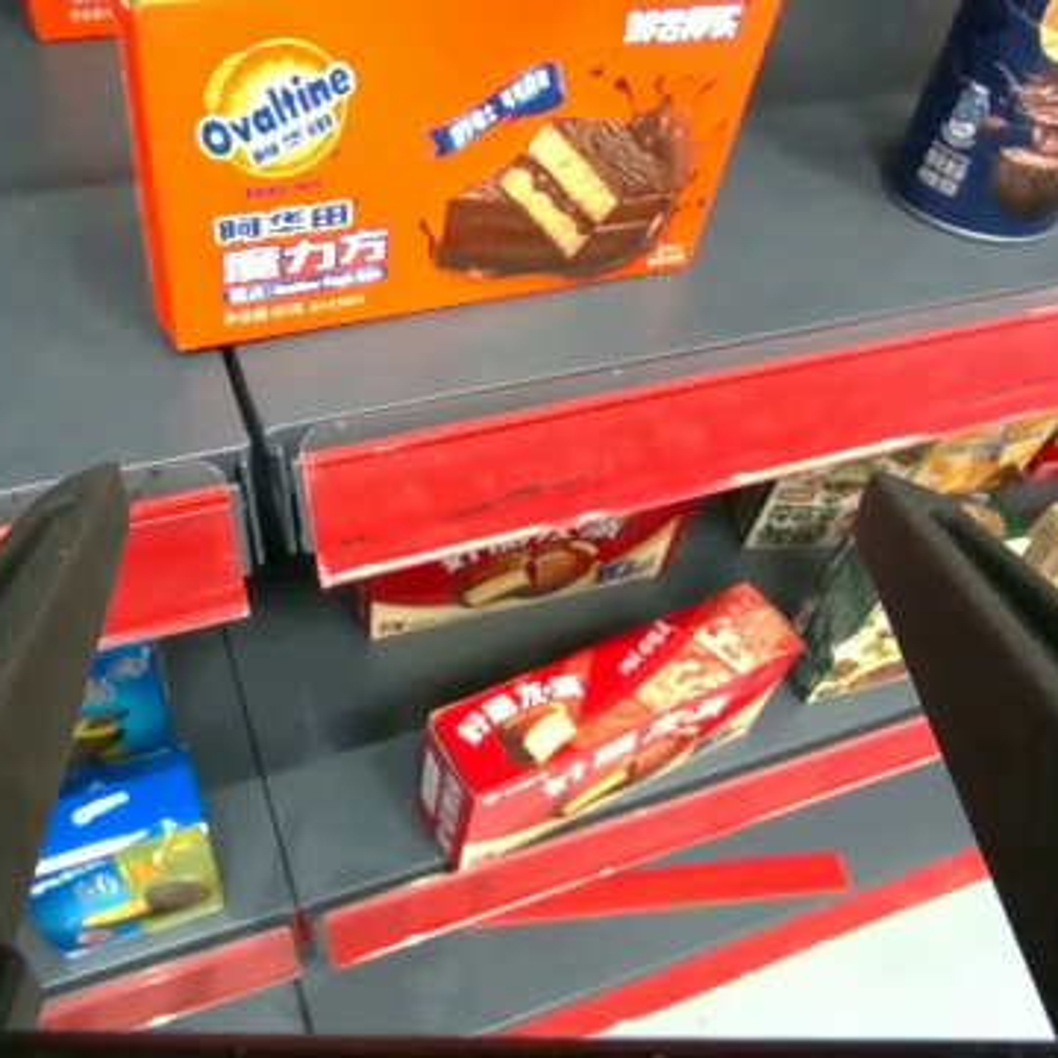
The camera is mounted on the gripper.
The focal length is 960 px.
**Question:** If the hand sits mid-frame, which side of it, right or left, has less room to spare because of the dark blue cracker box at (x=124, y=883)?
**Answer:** left

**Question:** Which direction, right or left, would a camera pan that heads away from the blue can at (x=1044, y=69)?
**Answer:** left

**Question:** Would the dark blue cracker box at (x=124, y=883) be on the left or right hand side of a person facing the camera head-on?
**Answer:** right

